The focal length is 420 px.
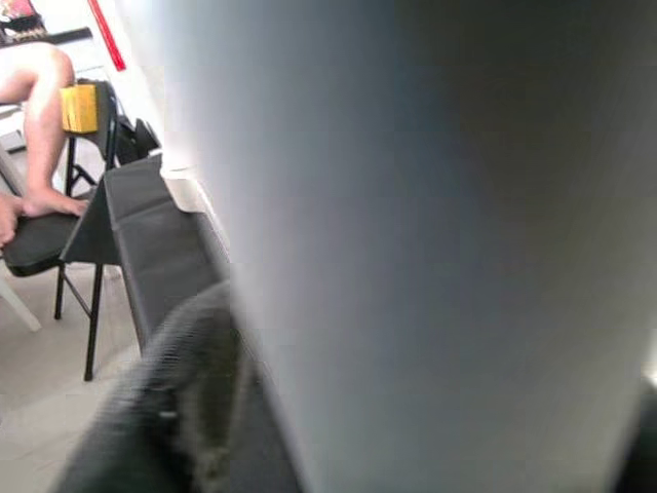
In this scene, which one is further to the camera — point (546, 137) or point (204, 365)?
point (204, 365)

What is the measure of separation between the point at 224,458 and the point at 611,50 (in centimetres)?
7.6

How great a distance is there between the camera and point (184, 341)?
0.068 metres

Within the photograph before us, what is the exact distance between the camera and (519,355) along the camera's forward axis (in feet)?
0.192

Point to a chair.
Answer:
(62, 225)

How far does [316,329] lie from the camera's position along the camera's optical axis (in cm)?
6.2

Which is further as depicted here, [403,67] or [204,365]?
[204,365]

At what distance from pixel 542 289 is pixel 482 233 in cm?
1.2

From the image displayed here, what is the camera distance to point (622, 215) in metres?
0.051

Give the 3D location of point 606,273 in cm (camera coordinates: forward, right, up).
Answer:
(5.4, 3.6, -0.4)

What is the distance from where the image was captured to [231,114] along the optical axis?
0.051m

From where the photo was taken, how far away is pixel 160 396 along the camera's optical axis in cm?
6.1

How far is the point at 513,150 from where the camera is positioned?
0.046 m

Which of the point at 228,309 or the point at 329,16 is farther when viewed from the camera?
the point at 228,309

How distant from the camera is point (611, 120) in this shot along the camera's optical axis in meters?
0.045

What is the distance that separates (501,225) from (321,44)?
0.029 m

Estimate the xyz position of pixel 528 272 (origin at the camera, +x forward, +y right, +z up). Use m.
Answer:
(0.053, 0.025, -0.004)
